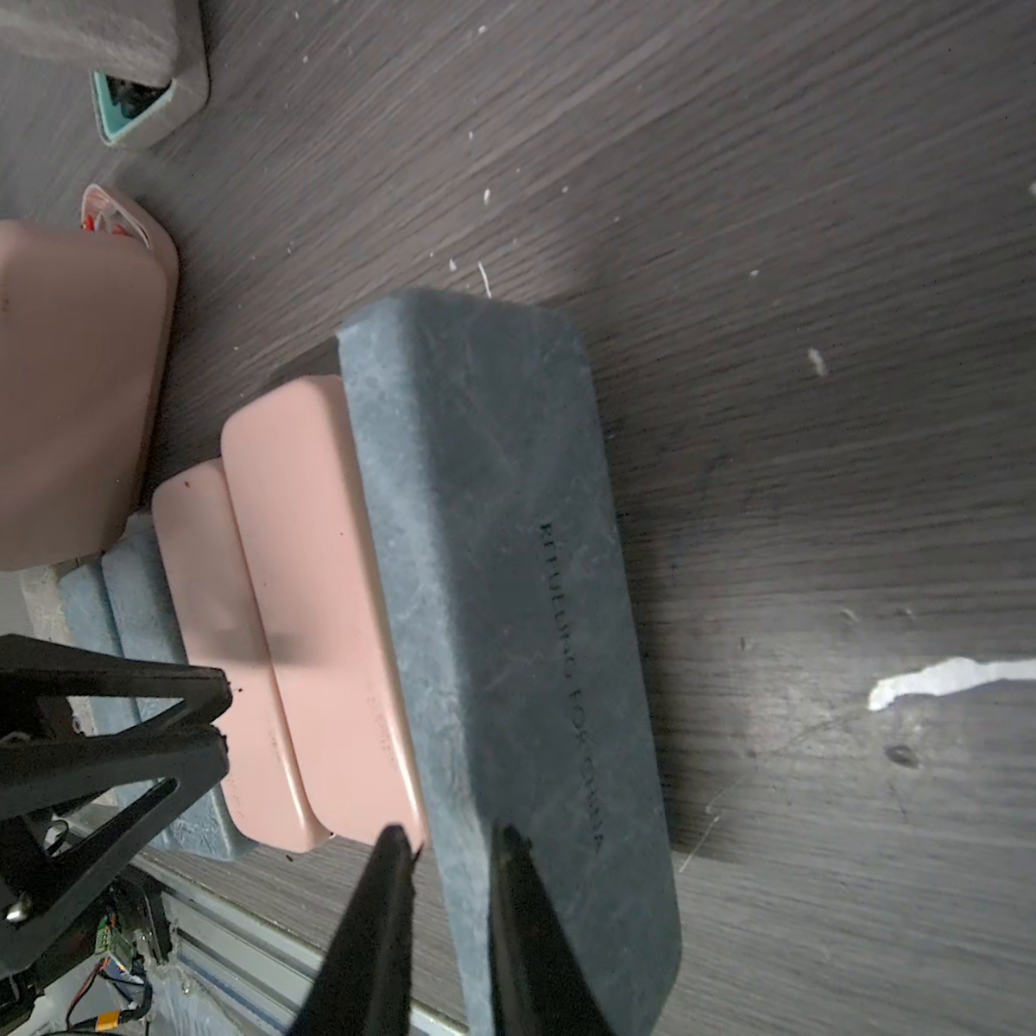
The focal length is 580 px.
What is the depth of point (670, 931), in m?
0.14
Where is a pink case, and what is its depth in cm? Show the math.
Position in the image: (217, 616)
Edge pixels: (178, 475), (286, 850)
Size in the image = sqrt((286 - 178)^2 + (850 - 475)^2) = 390 px
Actual size ≈ 16.2 cm
Distance = focal length * actual size / size in the image = 580 * 16.2 / 390 = 24.1 cm
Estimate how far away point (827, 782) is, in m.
0.15
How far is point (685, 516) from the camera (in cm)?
15.6
